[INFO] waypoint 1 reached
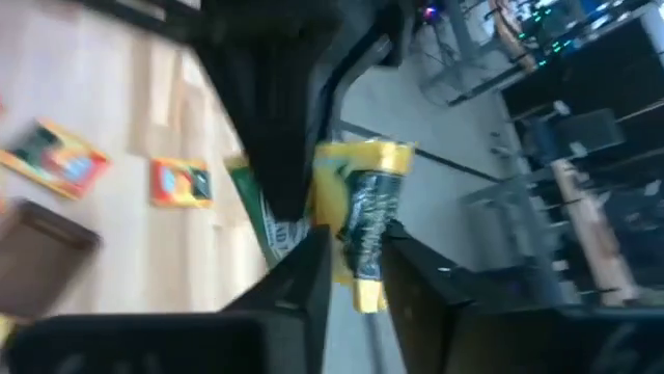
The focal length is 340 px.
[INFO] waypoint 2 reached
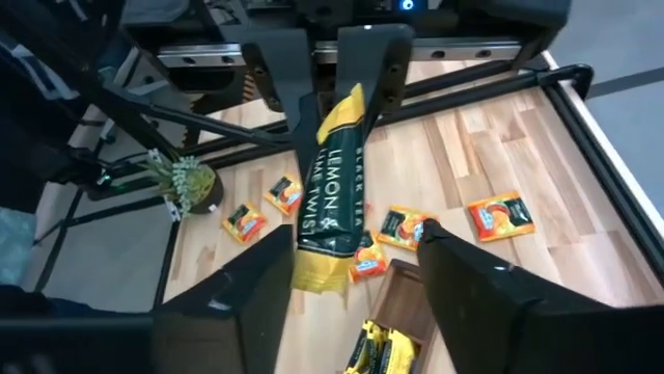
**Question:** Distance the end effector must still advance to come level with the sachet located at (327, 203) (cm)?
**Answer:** 0.9 centimetres

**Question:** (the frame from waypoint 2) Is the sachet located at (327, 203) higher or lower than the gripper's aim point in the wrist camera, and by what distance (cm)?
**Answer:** 1.0 centimetres up

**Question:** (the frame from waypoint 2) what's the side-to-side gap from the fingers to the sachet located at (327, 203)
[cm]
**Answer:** 1.1 centimetres to the left

